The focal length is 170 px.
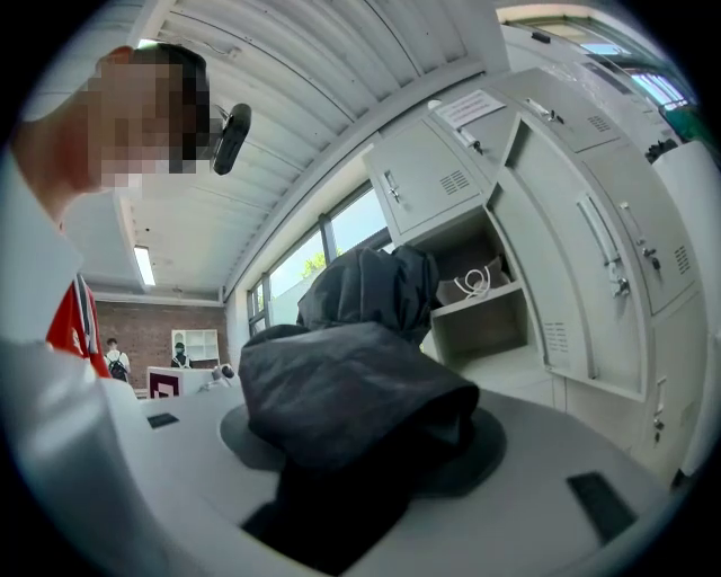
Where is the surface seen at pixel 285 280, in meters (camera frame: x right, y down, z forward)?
(-1.129, -0.125, 2.395)

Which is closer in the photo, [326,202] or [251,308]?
[326,202]

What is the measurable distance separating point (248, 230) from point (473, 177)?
104.93 inches

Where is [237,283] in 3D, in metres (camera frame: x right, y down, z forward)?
(-2.491, -0.101, 2.961)

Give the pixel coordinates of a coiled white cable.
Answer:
(478, 280)

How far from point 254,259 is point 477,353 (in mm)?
2923

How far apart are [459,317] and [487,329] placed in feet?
0.455

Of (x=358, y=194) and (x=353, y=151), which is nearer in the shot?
(x=353, y=151)

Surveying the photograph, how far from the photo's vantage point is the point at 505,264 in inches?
17.44

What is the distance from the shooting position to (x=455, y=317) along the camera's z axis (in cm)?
73.2

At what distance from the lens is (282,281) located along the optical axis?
8.082 feet

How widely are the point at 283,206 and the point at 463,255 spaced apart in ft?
6.166

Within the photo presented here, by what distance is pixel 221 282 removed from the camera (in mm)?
3109

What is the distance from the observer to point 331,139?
1.320m

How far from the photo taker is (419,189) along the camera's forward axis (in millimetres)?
456

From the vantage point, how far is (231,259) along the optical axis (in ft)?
8.449

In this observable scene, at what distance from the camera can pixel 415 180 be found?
0.465 meters

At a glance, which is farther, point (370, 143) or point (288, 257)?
point (288, 257)
